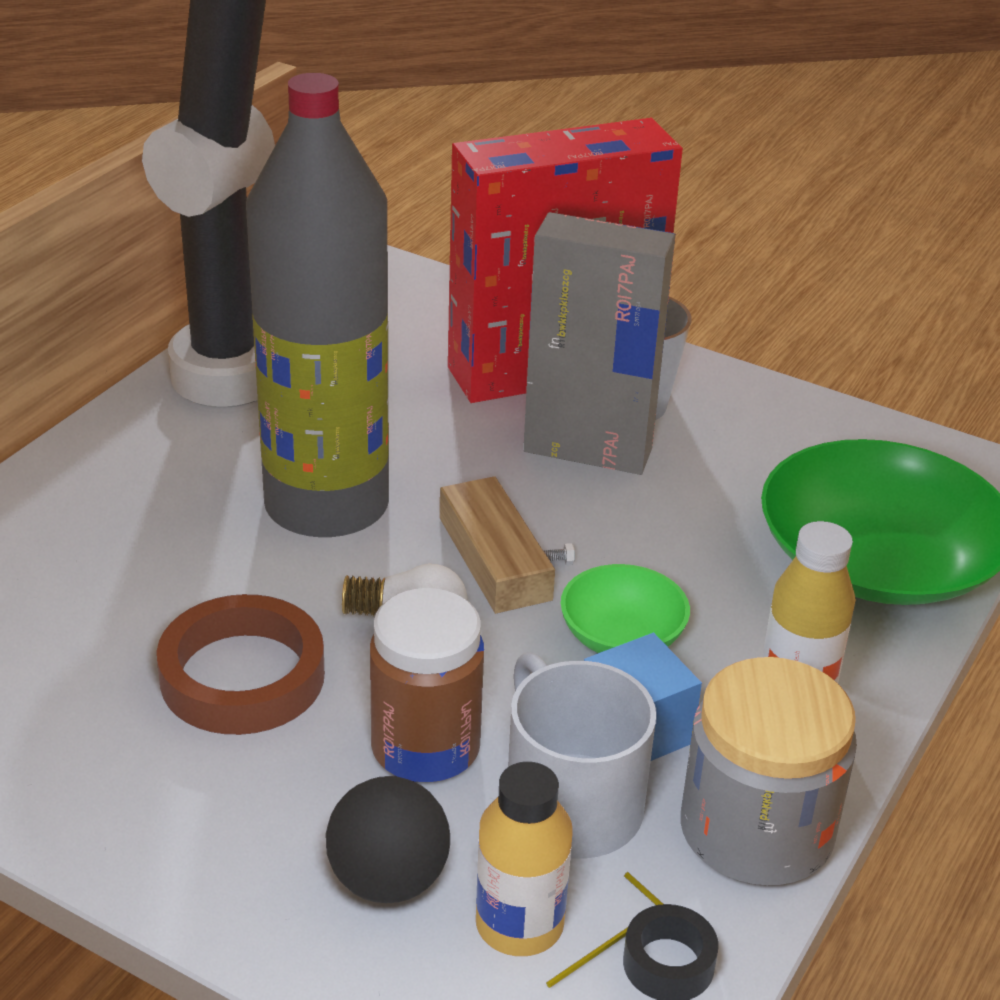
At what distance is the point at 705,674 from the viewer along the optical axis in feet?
3.512

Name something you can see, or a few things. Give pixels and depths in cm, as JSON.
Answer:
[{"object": "bottle", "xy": [320, 321], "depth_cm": 106.3}, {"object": "ball", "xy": [388, 839], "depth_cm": 87.7}]

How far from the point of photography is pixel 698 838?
0.937 m

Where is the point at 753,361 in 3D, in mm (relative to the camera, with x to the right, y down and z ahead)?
(399, -218, 2677)

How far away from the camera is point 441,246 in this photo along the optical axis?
293.8 centimetres

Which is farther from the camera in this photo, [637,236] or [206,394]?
[206,394]

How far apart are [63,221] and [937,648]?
700mm

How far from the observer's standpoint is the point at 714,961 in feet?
2.861

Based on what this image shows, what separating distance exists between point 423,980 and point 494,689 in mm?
221

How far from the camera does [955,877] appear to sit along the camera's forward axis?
6.077ft

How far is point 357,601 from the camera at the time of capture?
1.074 metres

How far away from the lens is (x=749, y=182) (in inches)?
125.04

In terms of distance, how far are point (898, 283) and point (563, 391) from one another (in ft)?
5.959

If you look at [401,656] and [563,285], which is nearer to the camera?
[401,656]

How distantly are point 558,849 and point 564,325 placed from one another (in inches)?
17.42

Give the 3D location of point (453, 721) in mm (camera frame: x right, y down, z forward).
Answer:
(-26, 125, 957)

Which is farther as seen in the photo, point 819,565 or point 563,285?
point 563,285

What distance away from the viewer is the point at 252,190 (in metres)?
1.053
